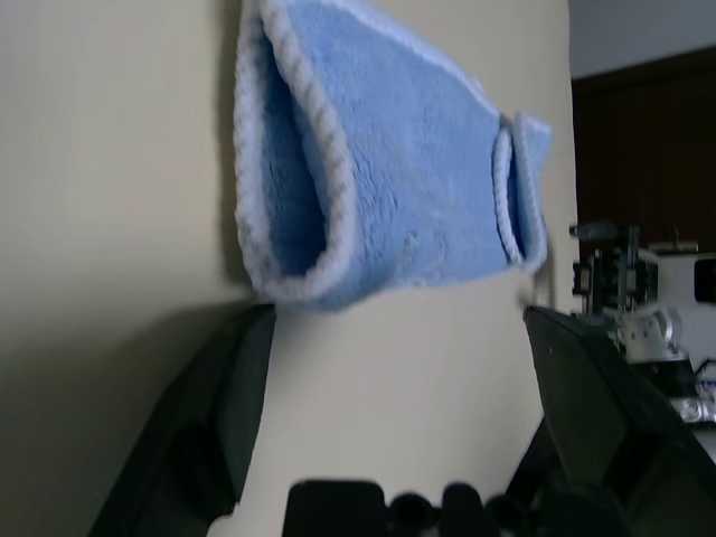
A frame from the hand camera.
Input: Could you estimate how far the point at (671, 507) is from the camera, in cm?
Output: 6.7 cm
Input: Could you estimate how far the point at (67, 396) is from the camera, in cm?
Output: 9.1 cm
Input: Could you estimate how far the point at (125, 392) is from the camera, in cm?
Output: 10.1 cm
Input: Could you estimate how far the point at (597, 358) is from the camera, in cm?
Output: 8.6 cm
Input: Could you estimate how far the point at (583, 449) is from the camera, in cm?
Output: 8.6 cm
